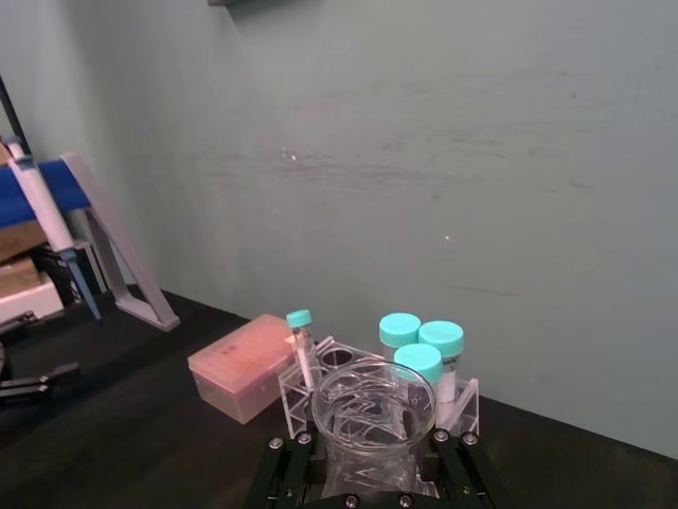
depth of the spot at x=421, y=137 roughly 0.657 meters
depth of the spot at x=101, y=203 roughly 0.573 meters
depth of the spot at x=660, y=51 roughly 0.451 meters
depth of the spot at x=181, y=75 roughly 0.957 meters
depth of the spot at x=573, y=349 roughly 0.632 meters
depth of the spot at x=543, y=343 roughly 0.657 meters
